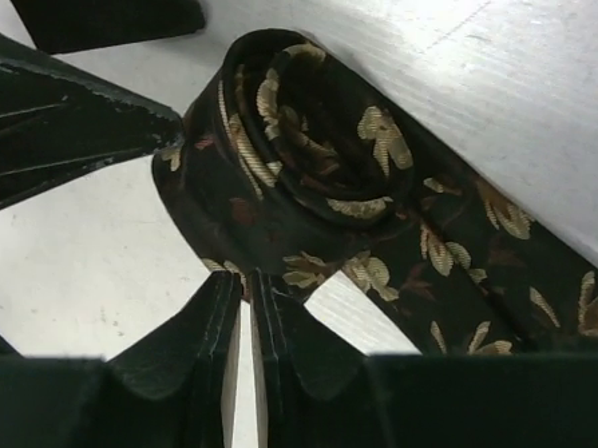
- camera to point <402, 2> distance pls
1) 17.5 cm
2) 35.9 cm
- 1)
- Estimate depth: point <495, 244>.
1) 18.6 cm
2) 3.1 cm
3) 5.7 cm
4) 10.3 cm
- 1)
- Point <0, 252> or point <491, 210>, farther from camera?
1) point <491, 210>
2) point <0, 252>
- 2)
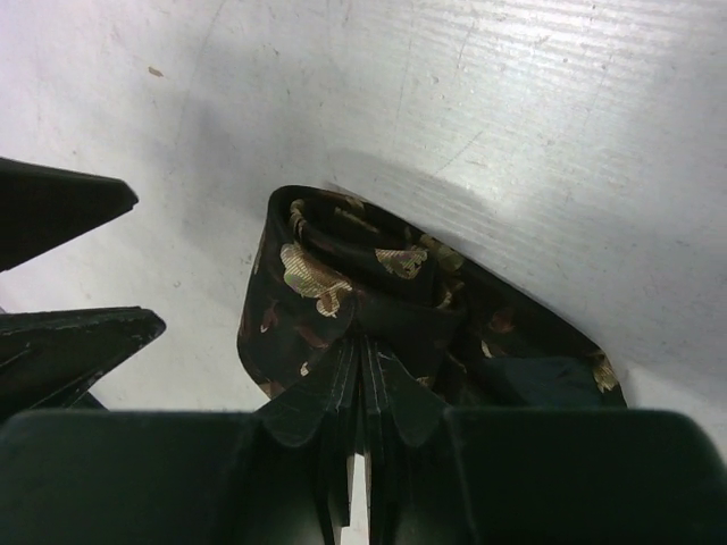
- camera to point <326, 124> distance pls
1) 12.4 cm
2) 8.1 cm
3) 29.0 cm
4) 19.0 cm
- 4)
- Estimate depth: point <403, 282>.
1) 56.1 cm
2) 15.8 cm
3) 29.8 cm
4) 105.9 cm
- 2)
- Point <125, 392> or point <410, 276>, farther from camera?
1) point <125, 392>
2) point <410, 276>
- 1)
